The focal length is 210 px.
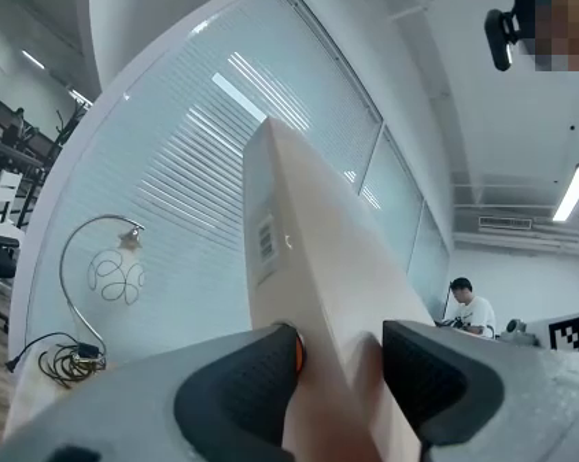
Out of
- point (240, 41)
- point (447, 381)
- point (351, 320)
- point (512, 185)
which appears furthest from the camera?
point (512, 185)

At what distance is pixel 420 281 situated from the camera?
80.68 inches

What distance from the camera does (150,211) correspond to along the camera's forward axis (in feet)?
1.94

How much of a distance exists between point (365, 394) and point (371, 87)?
1574mm

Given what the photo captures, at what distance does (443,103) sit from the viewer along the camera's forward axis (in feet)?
5.86

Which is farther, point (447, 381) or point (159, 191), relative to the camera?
point (159, 191)

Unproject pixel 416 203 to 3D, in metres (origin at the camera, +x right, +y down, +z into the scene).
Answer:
(1.246, -0.275, 1.788)

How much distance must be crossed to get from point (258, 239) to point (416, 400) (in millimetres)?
116

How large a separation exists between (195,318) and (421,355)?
77.9cm

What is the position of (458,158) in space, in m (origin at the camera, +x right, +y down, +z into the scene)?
(2.457, -1.103, 2.308)

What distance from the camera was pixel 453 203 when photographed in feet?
9.57

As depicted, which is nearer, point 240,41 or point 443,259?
point 240,41

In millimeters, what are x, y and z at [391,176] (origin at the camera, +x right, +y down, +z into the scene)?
(778, -432, 1438)

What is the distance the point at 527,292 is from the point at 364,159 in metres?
3.82

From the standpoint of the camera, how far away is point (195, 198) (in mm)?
672

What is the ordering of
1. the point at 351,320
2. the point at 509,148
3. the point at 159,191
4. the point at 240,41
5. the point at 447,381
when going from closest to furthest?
the point at 447,381 < the point at 351,320 < the point at 159,191 < the point at 240,41 < the point at 509,148

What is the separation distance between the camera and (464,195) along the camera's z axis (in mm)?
2765

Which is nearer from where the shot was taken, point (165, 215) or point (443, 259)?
point (165, 215)

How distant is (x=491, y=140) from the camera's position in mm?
1661

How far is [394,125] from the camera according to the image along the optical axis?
1.36 m

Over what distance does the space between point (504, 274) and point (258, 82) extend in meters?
4.37

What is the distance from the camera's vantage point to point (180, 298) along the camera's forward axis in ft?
2.17

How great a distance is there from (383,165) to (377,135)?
0.732 feet
